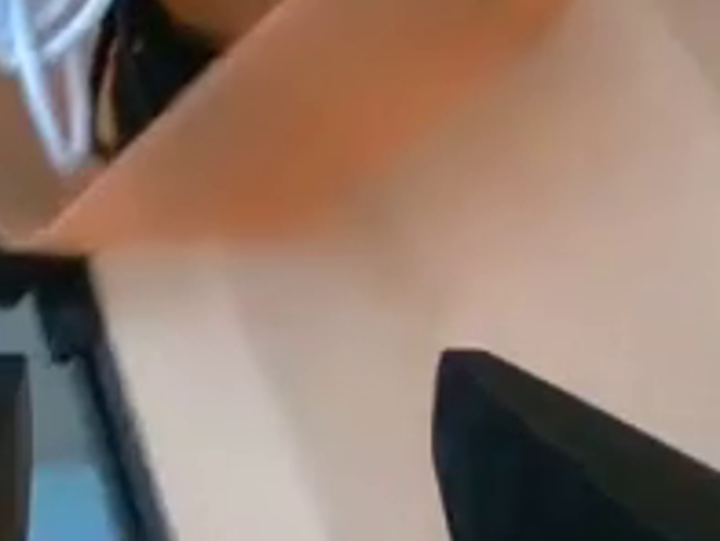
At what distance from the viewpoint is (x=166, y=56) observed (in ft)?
0.90

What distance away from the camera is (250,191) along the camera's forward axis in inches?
9.80

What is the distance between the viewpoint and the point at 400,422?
250 mm

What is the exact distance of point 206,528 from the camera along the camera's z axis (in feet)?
0.92

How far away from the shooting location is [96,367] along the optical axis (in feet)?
1.01

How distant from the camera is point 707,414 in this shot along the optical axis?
213mm

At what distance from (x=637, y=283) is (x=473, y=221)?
0.117ft

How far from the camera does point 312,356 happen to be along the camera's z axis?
0.27 meters

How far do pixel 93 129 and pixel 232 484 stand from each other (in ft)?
0.29

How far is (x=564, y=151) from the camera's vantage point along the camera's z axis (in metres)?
0.23

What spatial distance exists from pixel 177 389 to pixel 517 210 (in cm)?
9.9

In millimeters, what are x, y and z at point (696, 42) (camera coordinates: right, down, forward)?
(57, -40, 219)

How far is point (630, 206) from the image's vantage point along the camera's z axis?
0.734 feet

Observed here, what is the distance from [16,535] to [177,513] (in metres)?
0.20

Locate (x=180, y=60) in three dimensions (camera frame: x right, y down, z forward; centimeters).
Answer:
(-4.3, -5.0, 27.5)

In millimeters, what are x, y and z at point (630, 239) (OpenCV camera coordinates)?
(46, -6, 223)

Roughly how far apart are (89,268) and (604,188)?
14.5cm

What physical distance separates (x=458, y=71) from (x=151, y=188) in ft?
0.21
